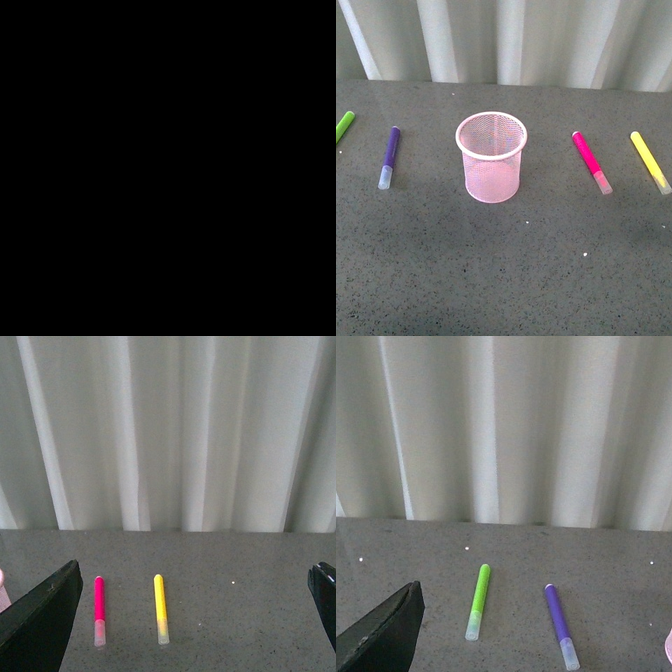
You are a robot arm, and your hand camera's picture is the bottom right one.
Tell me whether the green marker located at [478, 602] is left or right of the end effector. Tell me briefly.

left

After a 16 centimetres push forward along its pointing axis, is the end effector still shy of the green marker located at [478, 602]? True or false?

true

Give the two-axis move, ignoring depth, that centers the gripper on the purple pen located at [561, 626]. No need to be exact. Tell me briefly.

Correction is 3 centimetres to the right and 26 centimetres down.

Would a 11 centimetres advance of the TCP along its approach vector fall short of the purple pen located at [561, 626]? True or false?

true

